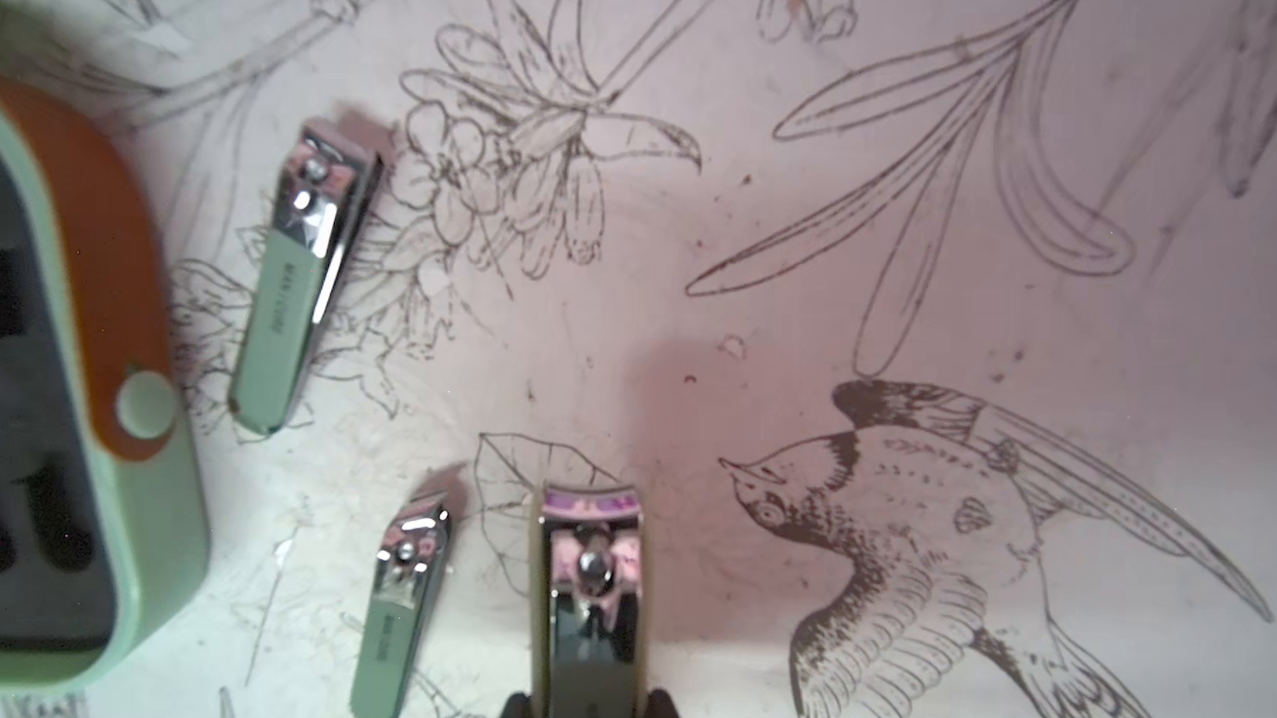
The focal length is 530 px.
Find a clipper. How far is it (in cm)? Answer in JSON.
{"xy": [329, 176], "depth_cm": 8.8}
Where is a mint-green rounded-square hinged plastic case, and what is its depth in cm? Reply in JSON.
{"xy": [15, 405], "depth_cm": 10.1}
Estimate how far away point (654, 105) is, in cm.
9.4
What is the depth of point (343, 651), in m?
0.12
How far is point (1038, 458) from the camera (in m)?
0.11
